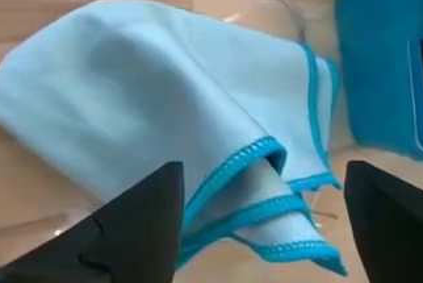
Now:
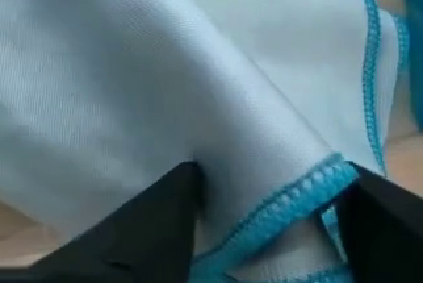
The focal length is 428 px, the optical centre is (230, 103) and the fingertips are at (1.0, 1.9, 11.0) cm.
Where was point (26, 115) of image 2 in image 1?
[97, 123]
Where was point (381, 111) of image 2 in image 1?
[322, 124]
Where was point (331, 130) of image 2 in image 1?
[287, 137]
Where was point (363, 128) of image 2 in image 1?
[310, 138]
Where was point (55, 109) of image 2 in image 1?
[115, 122]
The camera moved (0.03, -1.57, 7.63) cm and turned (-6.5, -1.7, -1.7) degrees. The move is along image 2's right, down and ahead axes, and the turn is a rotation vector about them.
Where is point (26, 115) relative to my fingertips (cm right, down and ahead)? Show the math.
Match in image 1: (97, 123)
Lens distortion: small
Corrected for the turn = (97, 123) rotated by (6.5, 1.7, 1.7) degrees = (111, 71)
Parallax in x = 111 − 26 = 85 px
Pixels from centre = 111 − 230 = -119 px
Depth = (focal length × move right − pixels from centre × move ahead) / parallax = (428 × 0.03 − (-119) × 7.63) / 85 = (12.84 − (-907.97)) / 85 = 920.81 / 85 = 10.8 cm
Right of the camera = (x − centre x) × depth / focal length = (26 − 230) × 10.8 / 428 = -5.1 cm
Down from the camera = (y − centre y) × depth / focal length = (115 − 103) × 10.8 / 428 = 0.3 cm
Offset = (right, down, depth) − fingertips = (-5.1, 0.3, 10.8) − (1.0, 1.9, 11.0) = (-6.1, -1.6, -0.2) cm
Between the fingers? no
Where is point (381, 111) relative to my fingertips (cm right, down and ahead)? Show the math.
Match in image 1: (322, 124)
Lens distortion: small
Corrected for the turn = (322, 124) rotated by (6.5, 1.7, 1.7) degrees = (335, 78)
Parallax in x = 335 − 381 = -46 px
Pixels from centre = 335 − 230 = 105 px
Depth = (focal length × move right − pixels from centre × move ahead) / parallax = (428 × 0.03 − 105 × 7.63) / (-46) = (12.84 − 801.15) / (-46) = -788.31 / (-46) = 17.1 cm
Right of the camera = (x − centre x) × depth / focal length = (381 − 230) × 17.1 / 428 = 6.0 cm
Down from the camera = (y − centre y) × depth / focal length = (111 − 103) × 17.1 / 428 = 0.3 cm
Offset = (right, down, depth) − fingertips = (6.0, 0.3, 17.1) − (1.0, 1.9, 11.0) = (5.0, -1.6, 6.1) cm
Between the fingers? no
